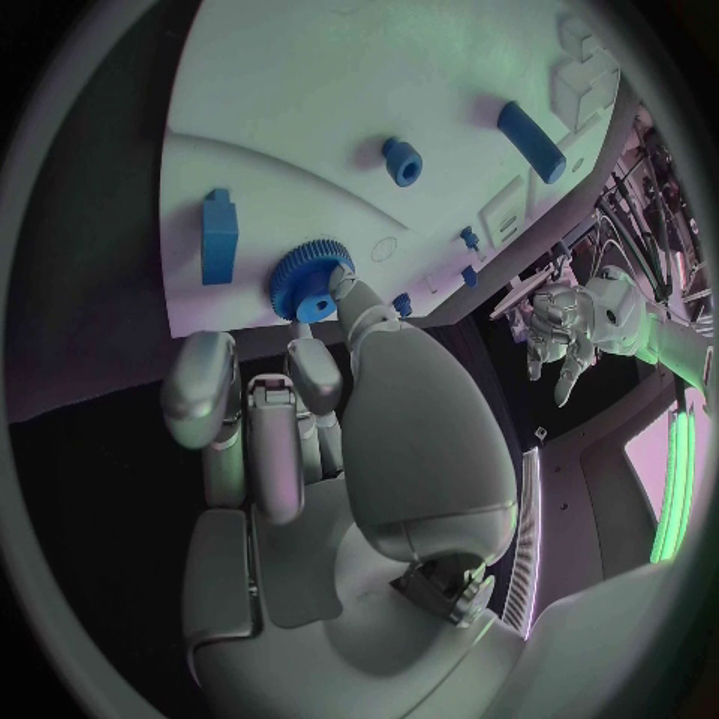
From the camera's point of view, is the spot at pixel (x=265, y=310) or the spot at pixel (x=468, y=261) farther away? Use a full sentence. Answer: Out of the spot at pixel (x=468, y=261) and the spot at pixel (x=265, y=310), the one further from the camera is the spot at pixel (x=468, y=261).
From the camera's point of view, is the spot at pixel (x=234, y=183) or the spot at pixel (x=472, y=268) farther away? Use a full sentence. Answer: Out of the spot at pixel (x=472, y=268) and the spot at pixel (x=234, y=183), the one further from the camera is the spot at pixel (x=472, y=268).
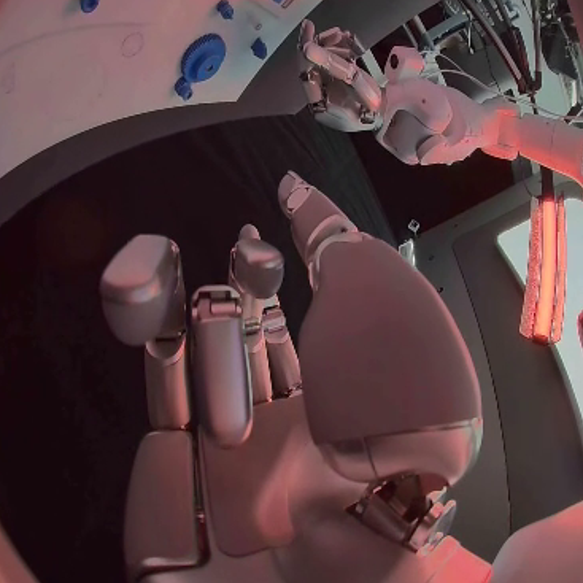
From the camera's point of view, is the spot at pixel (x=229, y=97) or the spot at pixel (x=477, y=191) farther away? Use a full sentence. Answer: Out of the spot at pixel (x=477, y=191) and the spot at pixel (x=229, y=97), the one further from the camera is the spot at pixel (x=477, y=191).
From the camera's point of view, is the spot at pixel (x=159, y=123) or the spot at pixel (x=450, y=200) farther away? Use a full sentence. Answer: Out of the spot at pixel (x=450, y=200) and the spot at pixel (x=159, y=123), the one further from the camera is the spot at pixel (x=450, y=200).
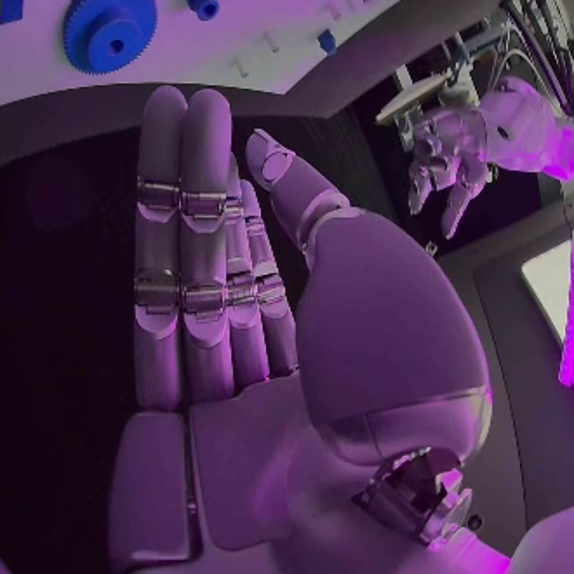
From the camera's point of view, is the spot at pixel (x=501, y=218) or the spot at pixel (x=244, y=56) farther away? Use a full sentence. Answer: Out of the spot at pixel (x=244, y=56) and the spot at pixel (x=501, y=218), the one further from the camera is the spot at pixel (x=501, y=218).
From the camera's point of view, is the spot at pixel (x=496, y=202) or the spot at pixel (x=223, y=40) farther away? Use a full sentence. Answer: Out of the spot at pixel (x=223, y=40) and the spot at pixel (x=496, y=202), the one further from the camera is the spot at pixel (x=496, y=202).
